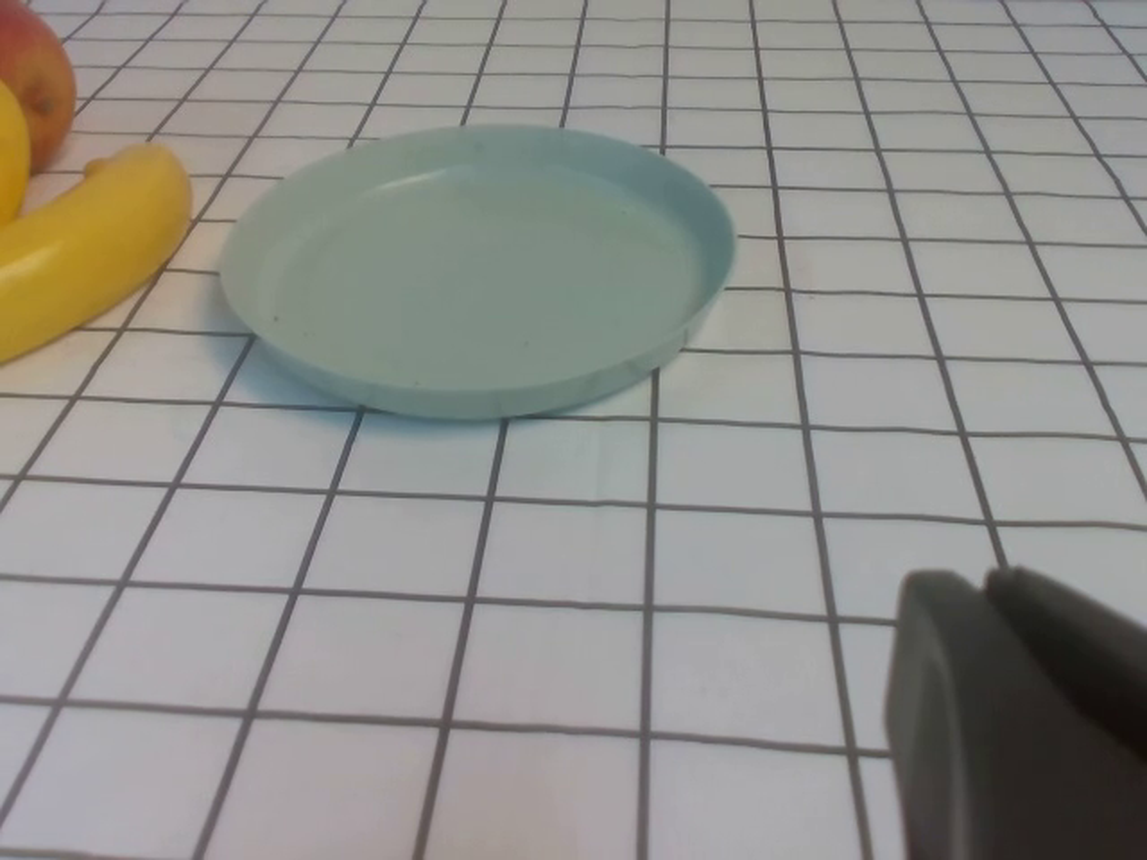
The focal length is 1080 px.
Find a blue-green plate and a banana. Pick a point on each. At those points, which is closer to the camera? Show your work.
Blue-green plate: pixel (475, 269), depth ≈ 42.6 cm
Banana: pixel (79, 251), depth ≈ 38.3 cm
Comparison: 38.3 < 42.6
Closer to the camera: banana
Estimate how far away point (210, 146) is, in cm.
51.8
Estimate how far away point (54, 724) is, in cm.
27.5
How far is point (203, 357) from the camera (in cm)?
39.0
